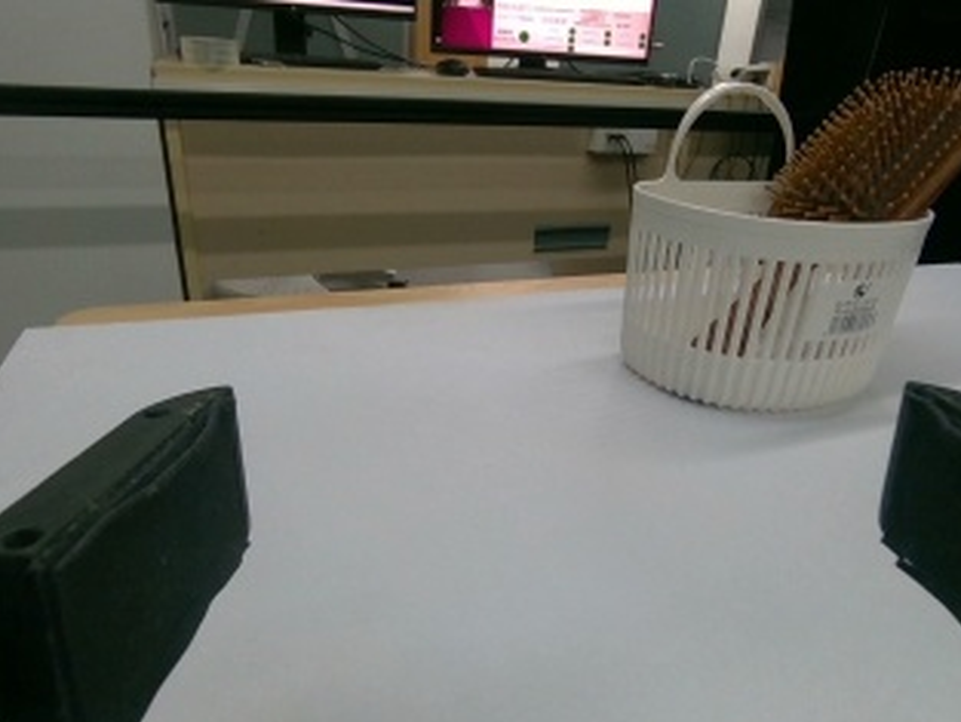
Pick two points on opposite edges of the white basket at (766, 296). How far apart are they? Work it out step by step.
Actual size ≈ 14.2 cm
Edge pixels: (634, 208), (895, 309)
Size in pixels = sqrt((895 - 634)^2 + (309 - 208)^2) = 280 px
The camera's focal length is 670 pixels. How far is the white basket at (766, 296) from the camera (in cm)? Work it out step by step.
Depth = focal length * actual size / size in pixels = 670 * 14.2 / 280 = 34.0 cm
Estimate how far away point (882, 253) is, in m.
0.314
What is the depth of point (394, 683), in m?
0.185
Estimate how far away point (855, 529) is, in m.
0.260
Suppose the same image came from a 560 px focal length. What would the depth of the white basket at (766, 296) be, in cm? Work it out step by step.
Depth = focal length * actual size / size in pixels = 560 * 14.2 / 280 = 28.4 cm
